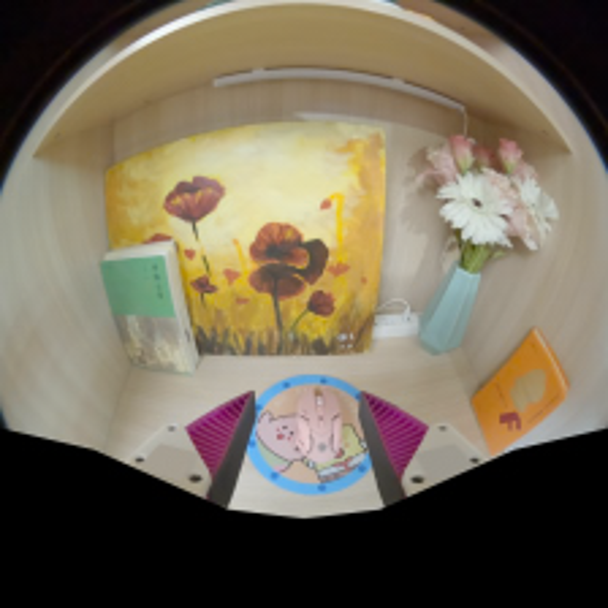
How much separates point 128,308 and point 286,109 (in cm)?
43.2

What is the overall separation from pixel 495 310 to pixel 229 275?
48.8 cm

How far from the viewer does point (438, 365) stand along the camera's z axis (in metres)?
0.42

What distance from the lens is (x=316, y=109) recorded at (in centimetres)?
27.8

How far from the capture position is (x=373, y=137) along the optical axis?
0.878 feet

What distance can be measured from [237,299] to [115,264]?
9.42 inches

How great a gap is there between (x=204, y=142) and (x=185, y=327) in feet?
1.02

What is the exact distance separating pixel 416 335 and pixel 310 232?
0.33m

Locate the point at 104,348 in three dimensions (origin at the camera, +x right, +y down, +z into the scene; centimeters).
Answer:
(-38.4, 8.7, 32.3)

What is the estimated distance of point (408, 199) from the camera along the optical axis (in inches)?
14.78

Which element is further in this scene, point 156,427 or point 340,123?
point 156,427

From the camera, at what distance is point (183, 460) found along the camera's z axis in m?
0.07

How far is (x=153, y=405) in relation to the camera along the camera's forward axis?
346mm

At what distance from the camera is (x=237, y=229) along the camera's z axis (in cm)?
33.4

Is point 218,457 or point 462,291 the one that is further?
point 462,291

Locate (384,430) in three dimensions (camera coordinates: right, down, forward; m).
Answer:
(0.040, 0.063, 0.101)

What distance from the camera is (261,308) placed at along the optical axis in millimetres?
395

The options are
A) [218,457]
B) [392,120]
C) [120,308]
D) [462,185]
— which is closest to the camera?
[218,457]

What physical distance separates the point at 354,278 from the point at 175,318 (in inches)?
11.90

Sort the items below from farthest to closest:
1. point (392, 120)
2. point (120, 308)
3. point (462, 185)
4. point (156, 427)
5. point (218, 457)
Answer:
1. point (120, 308)
2. point (156, 427)
3. point (392, 120)
4. point (462, 185)
5. point (218, 457)

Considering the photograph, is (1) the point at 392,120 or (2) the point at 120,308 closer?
(1) the point at 392,120

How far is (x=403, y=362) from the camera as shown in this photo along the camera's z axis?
432mm

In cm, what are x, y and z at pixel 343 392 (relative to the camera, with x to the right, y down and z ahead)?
(6.7, 15.3, 38.7)
